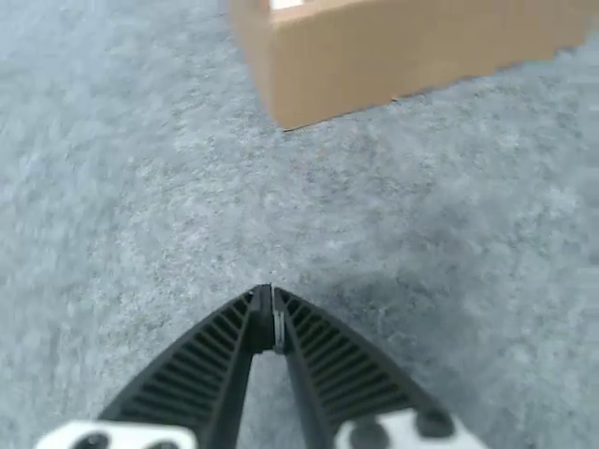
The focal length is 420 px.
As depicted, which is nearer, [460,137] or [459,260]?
[459,260]

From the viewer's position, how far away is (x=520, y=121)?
0.732ft

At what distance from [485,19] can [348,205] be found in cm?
11.7

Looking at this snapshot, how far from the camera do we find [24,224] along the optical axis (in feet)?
0.676

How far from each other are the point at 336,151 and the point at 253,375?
11.7 cm

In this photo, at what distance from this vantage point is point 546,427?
0.155m

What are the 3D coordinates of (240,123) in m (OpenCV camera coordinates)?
(-0.032, -0.055, 0.231)

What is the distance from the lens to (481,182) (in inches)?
8.10

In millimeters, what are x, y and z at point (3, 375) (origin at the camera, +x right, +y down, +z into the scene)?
(-122, 63, 174)

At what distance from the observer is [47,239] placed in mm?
202

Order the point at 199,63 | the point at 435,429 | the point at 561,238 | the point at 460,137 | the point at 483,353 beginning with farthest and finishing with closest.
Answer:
the point at 199,63, the point at 460,137, the point at 561,238, the point at 483,353, the point at 435,429

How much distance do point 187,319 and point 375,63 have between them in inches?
5.85

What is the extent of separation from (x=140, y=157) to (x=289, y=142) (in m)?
0.078

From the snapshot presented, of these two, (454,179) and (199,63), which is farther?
(199,63)

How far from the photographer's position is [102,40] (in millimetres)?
266

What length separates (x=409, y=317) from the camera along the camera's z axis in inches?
6.95

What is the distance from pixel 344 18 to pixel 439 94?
82 millimetres

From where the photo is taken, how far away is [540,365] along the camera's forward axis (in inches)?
6.52

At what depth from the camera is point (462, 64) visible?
231 millimetres

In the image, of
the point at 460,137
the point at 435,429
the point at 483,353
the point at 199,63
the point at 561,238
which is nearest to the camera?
the point at 435,429

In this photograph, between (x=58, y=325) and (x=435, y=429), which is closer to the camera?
(x=435, y=429)

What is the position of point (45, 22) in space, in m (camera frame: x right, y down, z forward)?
(-0.167, -0.133, 0.278)

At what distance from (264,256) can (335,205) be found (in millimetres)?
43
